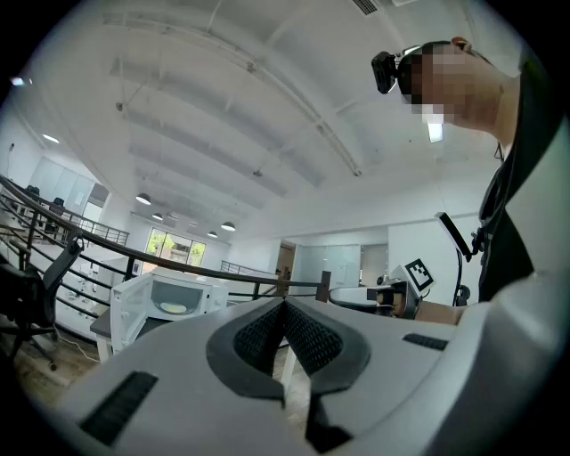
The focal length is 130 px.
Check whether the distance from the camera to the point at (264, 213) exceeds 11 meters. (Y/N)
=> N
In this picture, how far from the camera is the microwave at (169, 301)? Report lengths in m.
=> 0.66 meters
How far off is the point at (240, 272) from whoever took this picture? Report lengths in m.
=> 5.78 meters
